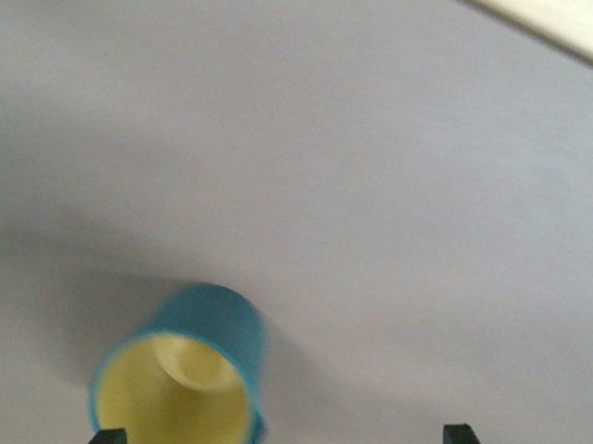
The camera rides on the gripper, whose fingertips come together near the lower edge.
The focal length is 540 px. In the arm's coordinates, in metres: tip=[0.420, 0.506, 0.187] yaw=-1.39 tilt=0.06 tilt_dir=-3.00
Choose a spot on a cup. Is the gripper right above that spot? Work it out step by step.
Cup: pixel (177, 404)
Going straight down, the gripper lands at: (305, 282)
Gap right in the picture ≈ -0.079 m
Gap up in the picture ≈ -0.069 m
Picture right, in the arm's axes = (cos(yaw), sin(yaw)) = (cos(-1.39), sin(-1.39)) = (0.180, -0.984)
Picture up, in the arm's axes = (-sin(yaw), cos(yaw)) = (0.984, 0.180)
Move = gap right · picture right + gap up · picture up = -0.079 · (0.180, -0.984) + (-0.069) · (0.984, 0.180) = (-0.082, 0.065) m
Goal = tip + move = (0.420, 0.506) + (-0.082, 0.065) = (0.338, 0.571) m
Length of the move = √((-0.082)² + 0.065²) = 0.105 m
Lined up (within 0.02 m)? 0.105 ≥ 0.02, so no
